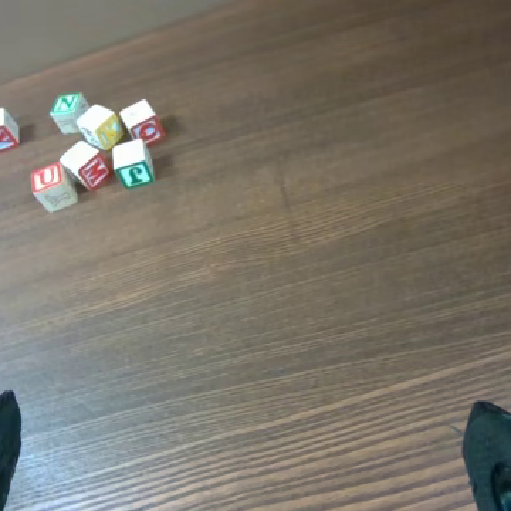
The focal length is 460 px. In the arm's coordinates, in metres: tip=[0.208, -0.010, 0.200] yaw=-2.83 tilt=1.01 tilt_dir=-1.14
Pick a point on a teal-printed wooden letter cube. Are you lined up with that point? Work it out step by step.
Teal-printed wooden letter cube: pixel (131, 156)
Where the gripper would land if lowered vertically: (308, 504)
Gap right in the image ≈ -0.142 m
Gap up in the image ≈ 0.282 m
Image right, in the arm's axes = (cos(yaw), sin(yaw)) = (cos(-2.83), sin(-2.83)) = (-0.952, -0.307)
Image up, in the arm's axes = (-sin(yaw), cos(yaw)) = (0.307, -0.952)
Move = gap right × image right + gap up × image up = -0.142 × (-0.952, -0.307) + 0.282 × (0.307, -0.952) = (0.222, -0.225) m
Goal = tip + move = (0.208, -0.010) + (0.222, -0.225) = (0.430, -0.235) m
Length of the move = √(0.222² + (-0.225)²) = 0.316 m
Lined up (within 0.02 m)? 0.316 ≥ 0.02, so no
